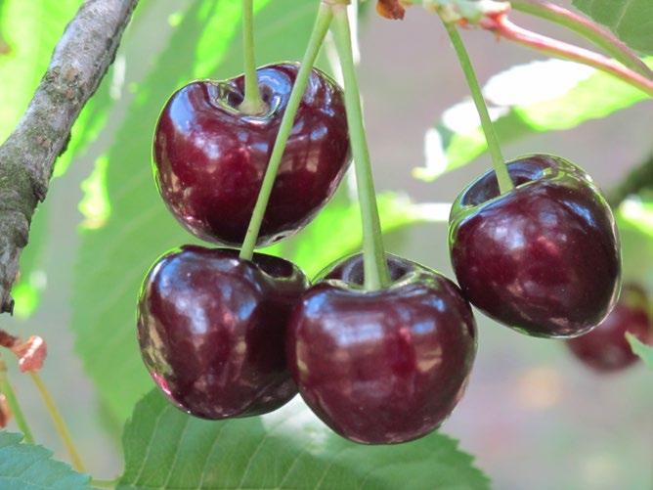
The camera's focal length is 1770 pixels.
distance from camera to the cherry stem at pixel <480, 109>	9.1in
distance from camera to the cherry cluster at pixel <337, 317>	8.5in
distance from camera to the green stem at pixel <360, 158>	8.7in
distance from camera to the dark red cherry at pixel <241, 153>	9.2in
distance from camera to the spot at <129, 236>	13.7in
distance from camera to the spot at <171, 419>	11.3in
